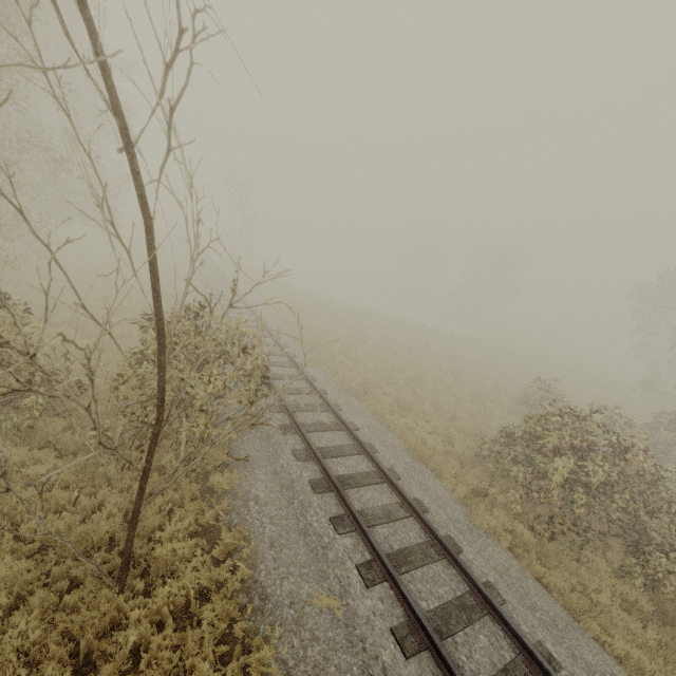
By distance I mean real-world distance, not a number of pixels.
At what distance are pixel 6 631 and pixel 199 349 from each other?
477 centimetres

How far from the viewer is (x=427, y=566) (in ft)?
21.0

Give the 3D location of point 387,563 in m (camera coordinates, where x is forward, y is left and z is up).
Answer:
(5.93, -0.86, -3.96)

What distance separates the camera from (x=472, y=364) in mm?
23938

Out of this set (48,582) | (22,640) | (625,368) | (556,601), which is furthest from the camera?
(625,368)

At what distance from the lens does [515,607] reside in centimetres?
614

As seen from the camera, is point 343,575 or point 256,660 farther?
point 343,575

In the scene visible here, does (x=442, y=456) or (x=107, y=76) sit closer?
(x=107, y=76)

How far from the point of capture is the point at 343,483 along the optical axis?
779cm

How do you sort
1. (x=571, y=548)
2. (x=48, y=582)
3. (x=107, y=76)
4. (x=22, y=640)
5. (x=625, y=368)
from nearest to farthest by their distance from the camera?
(x=107, y=76), (x=22, y=640), (x=48, y=582), (x=571, y=548), (x=625, y=368)

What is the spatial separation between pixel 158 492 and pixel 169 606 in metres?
2.07

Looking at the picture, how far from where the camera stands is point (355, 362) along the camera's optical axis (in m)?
17.2

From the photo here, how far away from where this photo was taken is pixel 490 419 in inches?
583

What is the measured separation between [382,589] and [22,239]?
19.4m

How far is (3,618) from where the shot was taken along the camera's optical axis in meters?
4.50

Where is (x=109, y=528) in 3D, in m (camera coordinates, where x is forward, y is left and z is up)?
(5.81, 3.93, -3.28)

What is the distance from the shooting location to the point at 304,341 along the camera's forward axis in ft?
54.1

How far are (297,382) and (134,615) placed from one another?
7.79 metres

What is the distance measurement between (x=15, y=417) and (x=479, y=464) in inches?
479

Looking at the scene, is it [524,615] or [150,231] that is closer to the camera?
[150,231]
